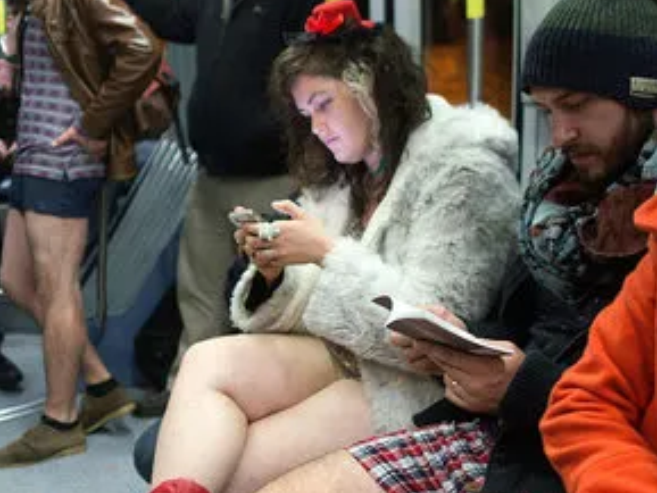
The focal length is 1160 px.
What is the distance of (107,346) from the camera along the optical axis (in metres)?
4.34

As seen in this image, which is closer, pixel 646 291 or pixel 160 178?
pixel 646 291

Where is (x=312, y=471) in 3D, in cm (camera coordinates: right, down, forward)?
(-3, 37, 192)

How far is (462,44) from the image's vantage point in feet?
13.9

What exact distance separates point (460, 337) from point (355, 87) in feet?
2.53

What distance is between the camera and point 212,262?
3.95m

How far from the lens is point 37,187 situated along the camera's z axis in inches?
148

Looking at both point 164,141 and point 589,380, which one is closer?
point 589,380

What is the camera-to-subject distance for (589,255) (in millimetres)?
1853

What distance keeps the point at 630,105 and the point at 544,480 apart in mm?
605

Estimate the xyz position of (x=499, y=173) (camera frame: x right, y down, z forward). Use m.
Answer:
(0.32, -0.14, 2.23)

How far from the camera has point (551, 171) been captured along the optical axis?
199 cm

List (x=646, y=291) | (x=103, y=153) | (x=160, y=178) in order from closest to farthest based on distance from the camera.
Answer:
(x=646, y=291), (x=103, y=153), (x=160, y=178)

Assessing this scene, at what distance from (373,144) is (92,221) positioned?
2.11m

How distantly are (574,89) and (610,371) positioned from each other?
0.53 m

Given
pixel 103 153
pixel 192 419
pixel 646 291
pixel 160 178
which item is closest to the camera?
pixel 646 291

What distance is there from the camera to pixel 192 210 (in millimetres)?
4024

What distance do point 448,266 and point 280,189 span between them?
5.40ft

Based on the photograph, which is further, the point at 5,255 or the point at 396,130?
the point at 5,255

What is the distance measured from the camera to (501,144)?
2289 mm

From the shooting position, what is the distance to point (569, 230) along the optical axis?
1.90 metres

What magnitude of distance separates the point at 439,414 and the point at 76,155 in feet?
6.79

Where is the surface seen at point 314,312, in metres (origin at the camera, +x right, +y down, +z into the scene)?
(-0.03, 0.13, 2.24)
